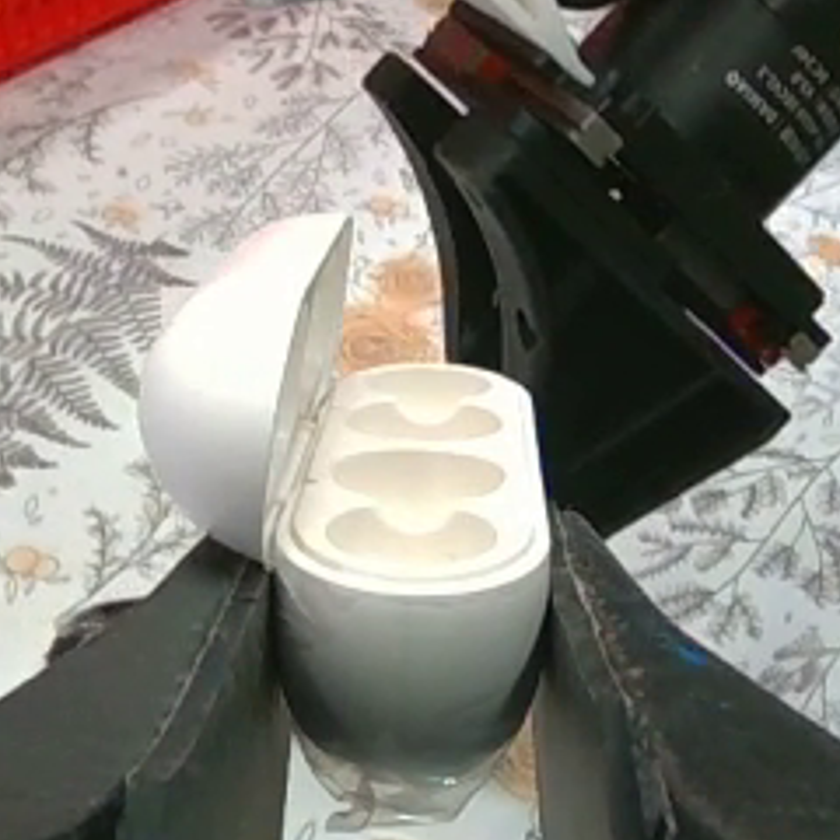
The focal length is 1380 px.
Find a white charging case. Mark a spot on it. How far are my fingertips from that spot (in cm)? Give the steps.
Where the fingertips would meet: at (414, 536), depth ≈ 14.9 cm
White charging case: at (390, 495), depth ≈ 12.2 cm
Forward = object depth − fingertip depth = 12.2 − 14.9 = -2.7 cm
Right of the fingertips ≈ -0.2 cm
Down from the fingertips ≈ -0.7 cm
Distance = √(forward² + right² + down²) = √((-2.7)² + (-0.2)² + (-0.7)²) = 2.8 cm
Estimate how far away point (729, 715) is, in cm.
9.0
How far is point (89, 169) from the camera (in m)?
0.567
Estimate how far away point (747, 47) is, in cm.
27.4
